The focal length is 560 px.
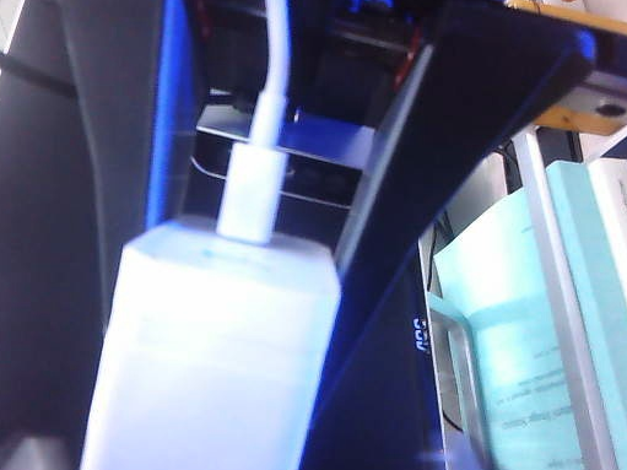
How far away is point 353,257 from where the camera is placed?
0.344 ft

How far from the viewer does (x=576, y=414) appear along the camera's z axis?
0.36m

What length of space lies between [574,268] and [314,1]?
33.0cm

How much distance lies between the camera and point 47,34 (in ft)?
1.33

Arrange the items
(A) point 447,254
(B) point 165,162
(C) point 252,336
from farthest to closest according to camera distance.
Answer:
(A) point 447,254 > (B) point 165,162 > (C) point 252,336

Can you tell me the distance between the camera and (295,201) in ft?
1.35

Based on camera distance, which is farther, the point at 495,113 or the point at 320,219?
the point at 320,219

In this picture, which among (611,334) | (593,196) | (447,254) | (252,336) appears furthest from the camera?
(447,254)

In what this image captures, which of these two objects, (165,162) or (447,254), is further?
(447,254)

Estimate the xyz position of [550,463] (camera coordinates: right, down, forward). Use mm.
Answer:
(158, 152, 385)

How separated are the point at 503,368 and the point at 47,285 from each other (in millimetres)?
335

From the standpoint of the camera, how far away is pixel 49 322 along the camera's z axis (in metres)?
0.33

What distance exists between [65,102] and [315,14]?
0.34m

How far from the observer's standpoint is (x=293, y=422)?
86 millimetres

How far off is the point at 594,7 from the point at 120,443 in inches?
22.95

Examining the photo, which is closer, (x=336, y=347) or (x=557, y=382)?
(x=336, y=347)

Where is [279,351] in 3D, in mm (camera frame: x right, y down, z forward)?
(-5, 17, 84)

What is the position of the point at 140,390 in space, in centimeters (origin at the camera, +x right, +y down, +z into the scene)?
(-2.6, 2.3, 8.4)

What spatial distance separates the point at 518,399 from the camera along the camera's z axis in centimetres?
42.2

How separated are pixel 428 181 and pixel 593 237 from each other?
0.34 metres

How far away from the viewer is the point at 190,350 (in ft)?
0.27

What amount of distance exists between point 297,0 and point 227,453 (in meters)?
0.09

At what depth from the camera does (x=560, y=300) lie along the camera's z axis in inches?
15.08
